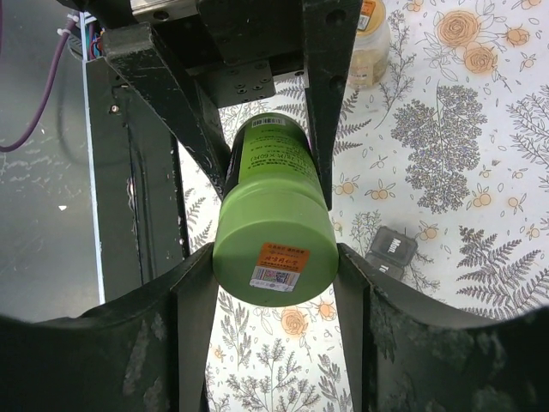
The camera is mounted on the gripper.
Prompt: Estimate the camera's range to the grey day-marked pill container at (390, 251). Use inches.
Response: Approximately 12.7 in.

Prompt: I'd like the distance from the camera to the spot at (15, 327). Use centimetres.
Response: The camera is 3.9 cm from the spot at (15, 327).

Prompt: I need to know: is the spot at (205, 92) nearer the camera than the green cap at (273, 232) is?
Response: no

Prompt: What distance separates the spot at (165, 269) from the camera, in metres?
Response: Approximately 0.411 m.

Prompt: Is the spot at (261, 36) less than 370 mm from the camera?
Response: yes

